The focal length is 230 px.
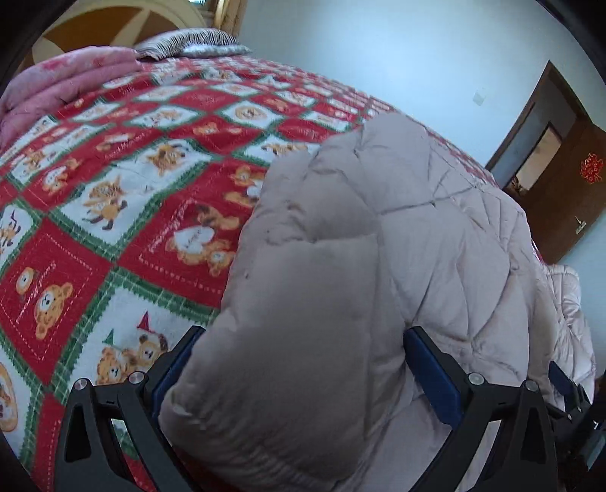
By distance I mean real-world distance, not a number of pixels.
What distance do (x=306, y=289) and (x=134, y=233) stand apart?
13.2 cm

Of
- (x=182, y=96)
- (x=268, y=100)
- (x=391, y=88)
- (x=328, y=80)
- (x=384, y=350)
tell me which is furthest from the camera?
(x=391, y=88)

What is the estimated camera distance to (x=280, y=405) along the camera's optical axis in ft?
0.22

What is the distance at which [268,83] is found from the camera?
50.0cm

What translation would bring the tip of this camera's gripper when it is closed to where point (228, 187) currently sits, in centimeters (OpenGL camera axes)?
(-6.6, 9.8, -5.7)

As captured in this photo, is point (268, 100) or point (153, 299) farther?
point (268, 100)

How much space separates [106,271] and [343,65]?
2.15 meters

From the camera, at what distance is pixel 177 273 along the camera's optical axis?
0.13 meters

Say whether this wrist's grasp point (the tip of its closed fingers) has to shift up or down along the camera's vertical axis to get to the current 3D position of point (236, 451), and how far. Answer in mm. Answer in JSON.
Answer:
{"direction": "down", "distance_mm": 34}

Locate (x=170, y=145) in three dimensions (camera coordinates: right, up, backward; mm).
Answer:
(-153, 130, -207)

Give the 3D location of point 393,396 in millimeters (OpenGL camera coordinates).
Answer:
(38, -58, -83)

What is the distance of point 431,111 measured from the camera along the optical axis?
1.48m

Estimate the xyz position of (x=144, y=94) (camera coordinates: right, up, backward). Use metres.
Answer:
(-0.317, 0.326, -0.285)

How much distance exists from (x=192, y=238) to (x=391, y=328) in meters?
0.13

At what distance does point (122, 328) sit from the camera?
0.303 ft

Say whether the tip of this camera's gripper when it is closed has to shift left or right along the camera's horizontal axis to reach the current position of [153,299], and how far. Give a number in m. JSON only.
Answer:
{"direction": "left", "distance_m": 0.086}

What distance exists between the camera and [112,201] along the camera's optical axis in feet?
0.46

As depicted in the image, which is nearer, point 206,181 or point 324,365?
point 324,365

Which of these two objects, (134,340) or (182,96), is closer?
(134,340)

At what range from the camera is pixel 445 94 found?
4.328 feet

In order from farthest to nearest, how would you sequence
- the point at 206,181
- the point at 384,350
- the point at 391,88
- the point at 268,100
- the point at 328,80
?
the point at 391,88 > the point at 328,80 > the point at 268,100 > the point at 206,181 > the point at 384,350

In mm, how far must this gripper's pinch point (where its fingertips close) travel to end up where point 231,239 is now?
74

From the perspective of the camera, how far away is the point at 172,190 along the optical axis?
16.8cm

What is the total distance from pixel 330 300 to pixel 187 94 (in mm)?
459

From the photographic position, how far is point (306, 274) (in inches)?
3.57

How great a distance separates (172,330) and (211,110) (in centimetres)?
33.8
